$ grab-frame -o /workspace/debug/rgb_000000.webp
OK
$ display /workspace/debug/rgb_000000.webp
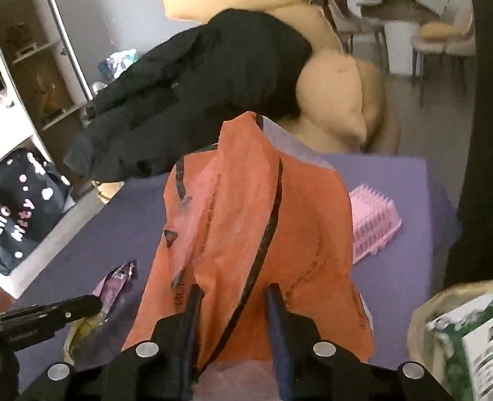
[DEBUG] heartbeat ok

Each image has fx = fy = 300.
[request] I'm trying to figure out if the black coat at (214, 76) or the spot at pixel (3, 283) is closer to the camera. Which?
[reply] The black coat at (214, 76) is nearer.
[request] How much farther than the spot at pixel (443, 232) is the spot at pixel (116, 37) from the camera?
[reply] Around 147.7cm, I think.
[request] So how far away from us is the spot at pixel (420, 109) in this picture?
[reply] Approximately 175.7cm.
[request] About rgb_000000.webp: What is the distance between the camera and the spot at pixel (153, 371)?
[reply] Looks like 6.9cm.
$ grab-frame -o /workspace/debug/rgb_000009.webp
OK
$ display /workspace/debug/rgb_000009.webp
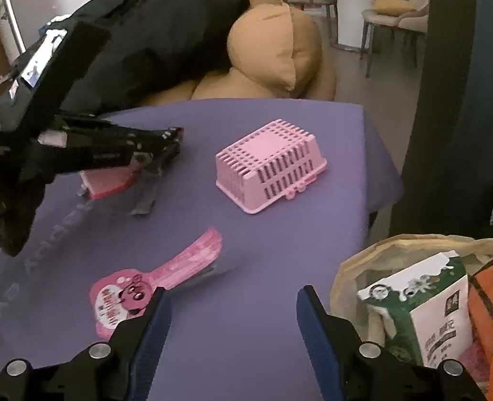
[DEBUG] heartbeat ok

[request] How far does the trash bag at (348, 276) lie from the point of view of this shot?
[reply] Looks like 15.3cm.
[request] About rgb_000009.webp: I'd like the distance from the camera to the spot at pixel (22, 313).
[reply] Looks like 17.8cm.
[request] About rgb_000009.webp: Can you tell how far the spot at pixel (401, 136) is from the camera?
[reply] Depth: 132.0cm.
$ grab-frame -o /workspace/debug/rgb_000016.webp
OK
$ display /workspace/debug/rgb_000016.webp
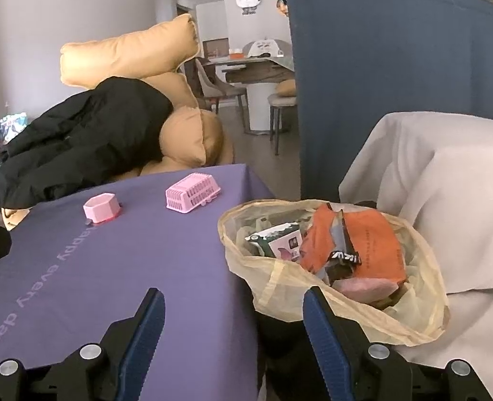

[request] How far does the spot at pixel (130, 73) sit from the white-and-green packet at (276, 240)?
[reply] It's about 107.9cm.
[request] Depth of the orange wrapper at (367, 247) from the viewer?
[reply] It's 32.3cm away.
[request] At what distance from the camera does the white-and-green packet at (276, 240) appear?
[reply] Approximately 37.1cm.
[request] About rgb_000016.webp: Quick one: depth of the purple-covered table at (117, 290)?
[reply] It's 30.5cm away.
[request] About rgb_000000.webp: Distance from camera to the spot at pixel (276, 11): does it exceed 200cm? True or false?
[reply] false
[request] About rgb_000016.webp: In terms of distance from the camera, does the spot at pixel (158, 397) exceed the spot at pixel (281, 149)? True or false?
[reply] false
